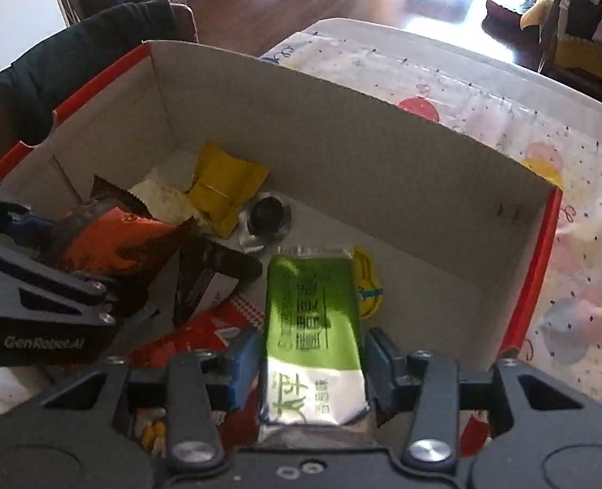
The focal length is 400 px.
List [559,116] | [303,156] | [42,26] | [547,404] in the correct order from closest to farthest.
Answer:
[547,404], [303,156], [559,116], [42,26]

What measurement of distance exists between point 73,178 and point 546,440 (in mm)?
285

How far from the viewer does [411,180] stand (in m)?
0.214

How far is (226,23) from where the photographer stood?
1.971 m

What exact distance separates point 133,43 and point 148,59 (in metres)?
0.293

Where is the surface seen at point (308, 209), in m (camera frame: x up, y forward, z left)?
(0.024, 0.284, -0.005)

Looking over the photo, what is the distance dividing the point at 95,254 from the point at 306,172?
142mm

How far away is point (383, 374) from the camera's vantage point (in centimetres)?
10.9

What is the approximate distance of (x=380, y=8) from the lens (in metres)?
2.061

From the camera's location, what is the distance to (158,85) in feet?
0.897

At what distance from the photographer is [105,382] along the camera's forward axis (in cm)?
7.6

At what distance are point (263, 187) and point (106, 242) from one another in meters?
0.141

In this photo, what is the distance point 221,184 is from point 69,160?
0.357ft

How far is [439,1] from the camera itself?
7.052ft

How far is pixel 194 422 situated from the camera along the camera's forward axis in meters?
0.065

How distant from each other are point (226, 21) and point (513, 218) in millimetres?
2249

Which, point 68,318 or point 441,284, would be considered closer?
point 68,318

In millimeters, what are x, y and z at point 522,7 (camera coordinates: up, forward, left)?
(1404, 1808, -1297)

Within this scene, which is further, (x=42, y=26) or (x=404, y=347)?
(x=42, y=26)

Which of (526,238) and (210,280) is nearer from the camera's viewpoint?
(526,238)

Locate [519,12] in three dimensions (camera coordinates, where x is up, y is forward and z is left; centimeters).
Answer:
(131.9, 174.8, -122.6)

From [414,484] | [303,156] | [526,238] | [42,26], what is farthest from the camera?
[42,26]

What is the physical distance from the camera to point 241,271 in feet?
0.800
